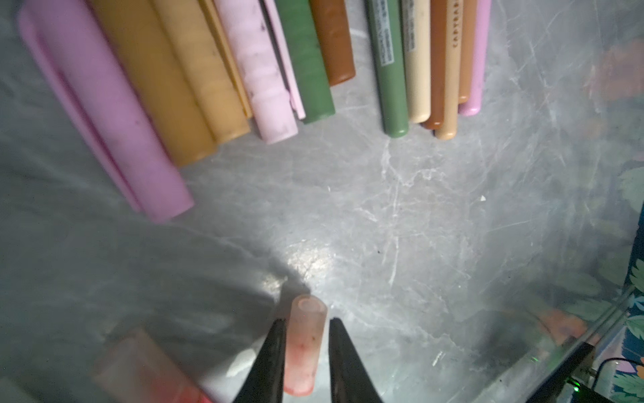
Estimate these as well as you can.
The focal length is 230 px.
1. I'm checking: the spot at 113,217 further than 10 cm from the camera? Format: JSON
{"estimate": false}
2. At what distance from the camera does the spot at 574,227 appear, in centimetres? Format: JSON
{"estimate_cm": 24.4}
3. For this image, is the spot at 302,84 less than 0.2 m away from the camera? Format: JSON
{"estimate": true}
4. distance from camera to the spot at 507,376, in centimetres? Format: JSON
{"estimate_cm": 23.0}
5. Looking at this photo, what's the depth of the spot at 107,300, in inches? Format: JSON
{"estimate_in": 2.9}
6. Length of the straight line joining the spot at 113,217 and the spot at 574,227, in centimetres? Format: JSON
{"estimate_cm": 39.1}
